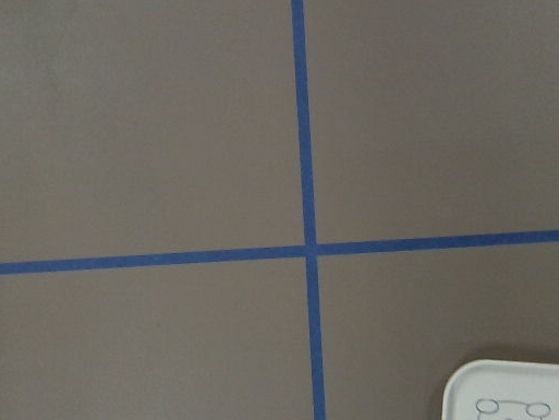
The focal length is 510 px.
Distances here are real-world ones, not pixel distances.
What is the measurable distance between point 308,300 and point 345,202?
0.09 m

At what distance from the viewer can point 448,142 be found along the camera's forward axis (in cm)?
41.8

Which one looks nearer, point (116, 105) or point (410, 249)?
point (410, 249)

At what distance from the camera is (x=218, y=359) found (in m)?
0.43

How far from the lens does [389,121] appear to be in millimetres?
423

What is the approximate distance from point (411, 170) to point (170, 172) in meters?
0.20

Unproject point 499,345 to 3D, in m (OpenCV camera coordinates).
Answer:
(0.183, 0.112, 0.409)

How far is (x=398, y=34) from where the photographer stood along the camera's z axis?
425 mm

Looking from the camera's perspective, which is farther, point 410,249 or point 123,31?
point 123,31

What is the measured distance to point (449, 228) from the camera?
41.6 centimetres

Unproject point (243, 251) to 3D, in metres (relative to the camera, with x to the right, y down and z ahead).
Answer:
(-0.030, 0.035, 0.432)

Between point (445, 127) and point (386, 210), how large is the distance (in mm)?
84

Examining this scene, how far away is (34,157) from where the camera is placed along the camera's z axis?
0.45 meters

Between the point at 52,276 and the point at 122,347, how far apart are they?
8.7 centimetres

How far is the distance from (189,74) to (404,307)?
26.8 cm

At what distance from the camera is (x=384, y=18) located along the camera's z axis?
42.6cm

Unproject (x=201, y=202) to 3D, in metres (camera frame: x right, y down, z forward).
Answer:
(-0.067, -0.006, 0.437)

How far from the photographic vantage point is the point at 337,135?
42.7 cm

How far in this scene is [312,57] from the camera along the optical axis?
1.415 feet

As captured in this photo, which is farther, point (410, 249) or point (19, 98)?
point (19, 98)

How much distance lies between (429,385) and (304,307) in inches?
4.85
